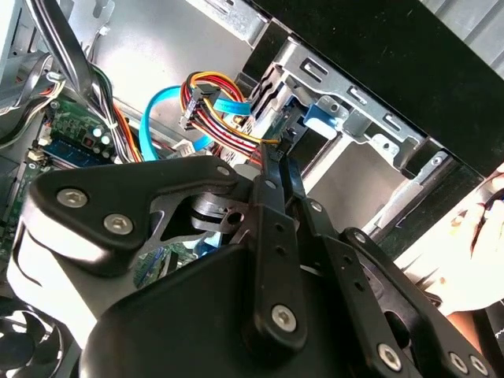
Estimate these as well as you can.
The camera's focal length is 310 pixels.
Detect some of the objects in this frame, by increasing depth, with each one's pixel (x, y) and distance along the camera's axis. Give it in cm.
1. blue plastic latch: [316, 119], 14.7 cm
2. black cable: [49, 19], 15.6 cm
3. black cable connector: [202, 91], 16.0 cm
4. multicolored wire bundle: [205, 119], 16.1 cm
5. black cable connector: [286, 143], 16.3 cm
6. multicolored wire bundle: [124, 143], 25.0 cm
7. multicolored wire bundle: [49, 95], 26.1 cm
8. green circuit board: [71, 120], 29.1 cm
9. black computer fan: [31, 346], 31.2 cm
10. green circuit board: [149, 267], 36.3 cm

